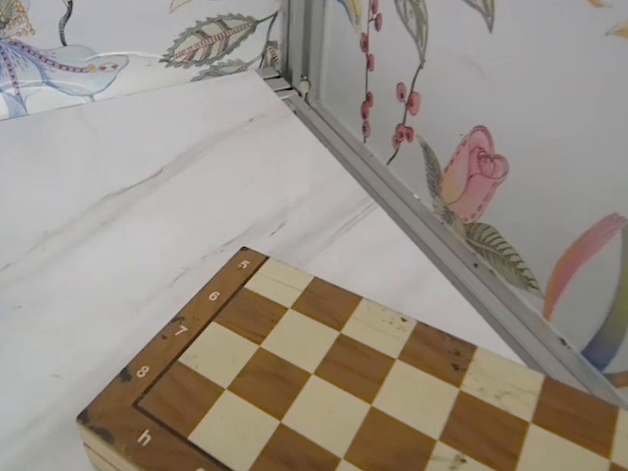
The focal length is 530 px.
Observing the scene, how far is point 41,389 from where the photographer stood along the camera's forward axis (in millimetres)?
231

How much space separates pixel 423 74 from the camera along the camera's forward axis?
0.429 m

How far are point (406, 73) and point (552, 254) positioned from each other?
0.584ft

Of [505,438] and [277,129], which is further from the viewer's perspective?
[277,129]

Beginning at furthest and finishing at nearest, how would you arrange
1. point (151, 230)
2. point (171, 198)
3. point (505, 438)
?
point (171, 198)
point (151, 230)
point (505, 438)

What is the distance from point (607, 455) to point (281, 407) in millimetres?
115

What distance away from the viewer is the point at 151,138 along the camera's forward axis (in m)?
0.418

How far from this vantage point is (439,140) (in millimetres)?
425

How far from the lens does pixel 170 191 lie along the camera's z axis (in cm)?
36.3

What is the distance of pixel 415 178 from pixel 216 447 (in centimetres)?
31.5

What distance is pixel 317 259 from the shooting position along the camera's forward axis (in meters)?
0.318

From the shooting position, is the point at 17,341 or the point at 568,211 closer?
the point at 17,341

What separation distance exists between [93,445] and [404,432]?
121 mm

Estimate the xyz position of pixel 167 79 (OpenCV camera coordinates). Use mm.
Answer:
(-155, -151, 541)

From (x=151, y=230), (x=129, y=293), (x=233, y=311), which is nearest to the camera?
(x=233, y=311)

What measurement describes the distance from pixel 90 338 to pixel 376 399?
0.147 m

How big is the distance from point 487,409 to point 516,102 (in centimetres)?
20.4

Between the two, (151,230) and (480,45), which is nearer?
(151,230)

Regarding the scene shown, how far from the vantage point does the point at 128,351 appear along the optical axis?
0.254 m

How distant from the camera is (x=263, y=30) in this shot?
56.0cm

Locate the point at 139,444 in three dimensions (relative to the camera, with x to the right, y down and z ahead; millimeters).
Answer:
(-66, 73, 186)

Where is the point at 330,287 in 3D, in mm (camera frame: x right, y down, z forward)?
(6, 24, 258)

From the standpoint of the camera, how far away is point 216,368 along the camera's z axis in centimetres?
21.6
